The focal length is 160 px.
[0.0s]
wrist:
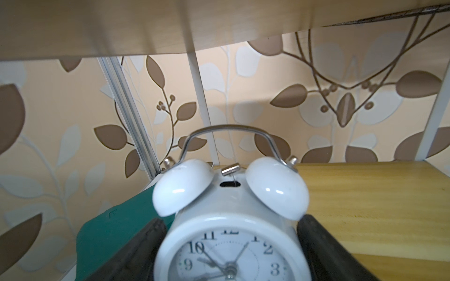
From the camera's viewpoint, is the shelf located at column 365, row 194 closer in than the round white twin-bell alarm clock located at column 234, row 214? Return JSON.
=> {"estimate": false}
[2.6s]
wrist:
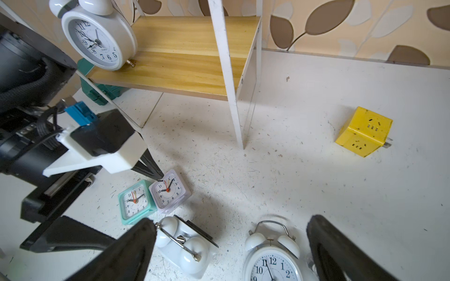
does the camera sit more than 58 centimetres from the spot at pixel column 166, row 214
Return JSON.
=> {"estimate": false}
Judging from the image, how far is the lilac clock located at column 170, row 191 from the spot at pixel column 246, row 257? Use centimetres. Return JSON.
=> {"estimate_cm": 18.0}
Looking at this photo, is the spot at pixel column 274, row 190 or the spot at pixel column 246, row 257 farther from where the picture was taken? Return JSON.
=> {"estimate": "spot at pixel column 274, row 190"}
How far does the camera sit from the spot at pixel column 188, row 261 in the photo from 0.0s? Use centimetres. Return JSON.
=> {"estimate_cm": 7.8}
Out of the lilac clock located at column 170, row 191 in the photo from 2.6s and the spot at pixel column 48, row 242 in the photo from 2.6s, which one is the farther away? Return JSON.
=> {"estimate": "lilac clock located at column 170, row 191 in the photo from 2.6s"}
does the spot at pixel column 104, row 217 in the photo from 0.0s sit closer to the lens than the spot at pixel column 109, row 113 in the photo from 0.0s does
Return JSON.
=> {"estimate": true}
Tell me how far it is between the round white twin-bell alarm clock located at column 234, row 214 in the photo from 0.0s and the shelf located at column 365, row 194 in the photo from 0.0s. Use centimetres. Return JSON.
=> {"estimate_cm": 17.9}
